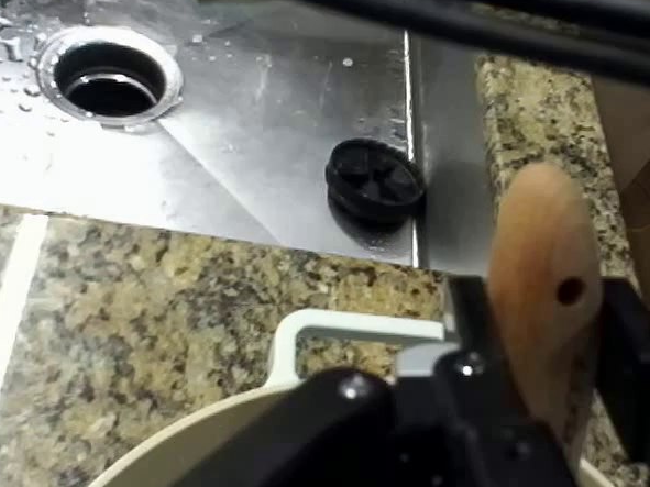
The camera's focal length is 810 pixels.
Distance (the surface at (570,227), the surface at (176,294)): 30 centimeters
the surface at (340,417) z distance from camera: 12 centimeters
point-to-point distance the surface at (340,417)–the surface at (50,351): 31 centimeters
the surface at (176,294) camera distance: 42 centimeters
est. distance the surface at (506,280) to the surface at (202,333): 28 centimeters
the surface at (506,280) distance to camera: 15 centimeters
